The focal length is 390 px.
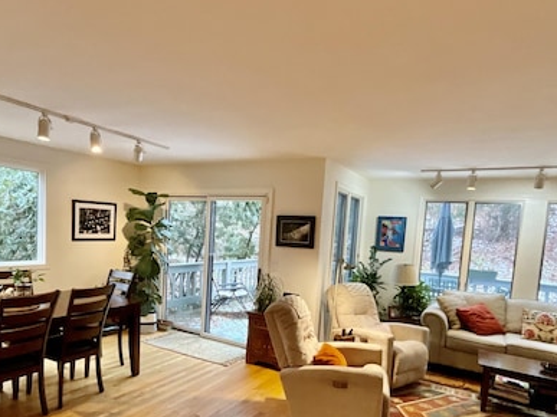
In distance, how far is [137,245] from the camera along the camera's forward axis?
4952 mm

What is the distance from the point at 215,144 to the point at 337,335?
228cm

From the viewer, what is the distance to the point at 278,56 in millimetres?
2085

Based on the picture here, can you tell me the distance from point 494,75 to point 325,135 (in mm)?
1535

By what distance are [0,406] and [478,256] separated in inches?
227

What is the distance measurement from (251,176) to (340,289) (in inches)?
68.9

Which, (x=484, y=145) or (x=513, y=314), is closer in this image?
(x=484, y=145)

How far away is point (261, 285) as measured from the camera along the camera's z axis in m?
4.68

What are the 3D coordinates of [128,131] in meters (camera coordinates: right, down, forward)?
(-1.41, -0.70, 3.67)

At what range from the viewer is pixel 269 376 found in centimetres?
389

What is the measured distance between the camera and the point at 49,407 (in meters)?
2.80

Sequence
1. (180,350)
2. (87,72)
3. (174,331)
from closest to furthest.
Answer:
1. (87,72)
2. (180,350)
3. (174,331)

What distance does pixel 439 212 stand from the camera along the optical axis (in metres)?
5.88

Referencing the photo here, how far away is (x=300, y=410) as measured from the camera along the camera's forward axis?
2.70 m

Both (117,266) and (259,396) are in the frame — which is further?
(117,266)

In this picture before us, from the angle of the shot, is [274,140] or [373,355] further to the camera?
[274,140]

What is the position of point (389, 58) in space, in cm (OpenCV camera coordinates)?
(52, -71, 207)

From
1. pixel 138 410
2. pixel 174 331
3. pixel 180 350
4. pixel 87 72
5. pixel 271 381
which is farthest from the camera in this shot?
pixel 174 331

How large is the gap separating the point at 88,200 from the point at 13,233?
986 millimetres

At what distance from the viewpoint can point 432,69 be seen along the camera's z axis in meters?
2.19

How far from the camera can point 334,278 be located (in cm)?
510

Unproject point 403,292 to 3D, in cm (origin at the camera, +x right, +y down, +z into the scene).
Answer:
(168, 118, 538)

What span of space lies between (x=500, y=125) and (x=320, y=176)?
1838 mm
